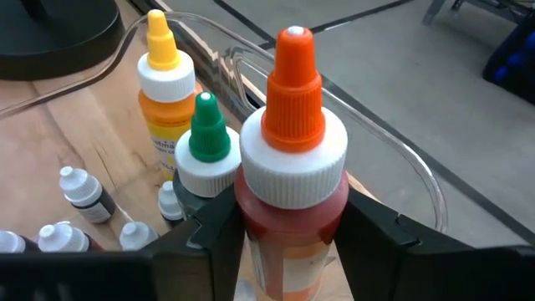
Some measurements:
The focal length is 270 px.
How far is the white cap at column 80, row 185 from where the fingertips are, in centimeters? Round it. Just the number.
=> 12
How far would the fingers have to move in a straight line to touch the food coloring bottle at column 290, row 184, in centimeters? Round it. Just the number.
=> 4
